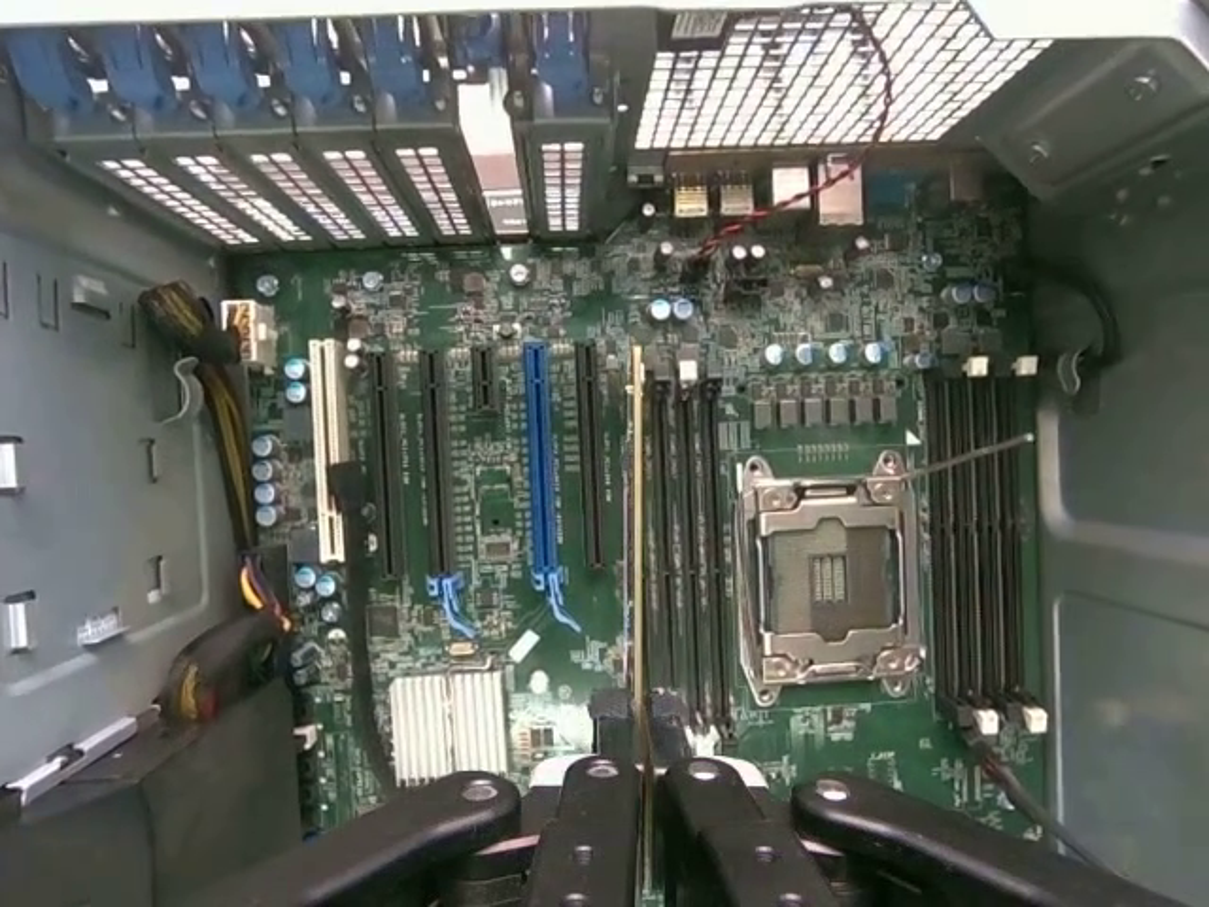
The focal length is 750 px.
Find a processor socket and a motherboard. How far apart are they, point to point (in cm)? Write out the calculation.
Processor socket: at (828, 547), depth ≈ 30.6 cm
Motherboard: at (824, 605), depth ≈ 30.6 cm
Difference across the image ≈ 2.4 cm
Depth difference = 30.6 − 30.6 = 0.0 cm
Total distance = √(difference across the image² + depth difference²) = √(2.4² + 0.0²) = 2.4 cm
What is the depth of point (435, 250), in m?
0.299
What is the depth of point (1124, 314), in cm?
26.5
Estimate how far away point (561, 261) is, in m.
0.302
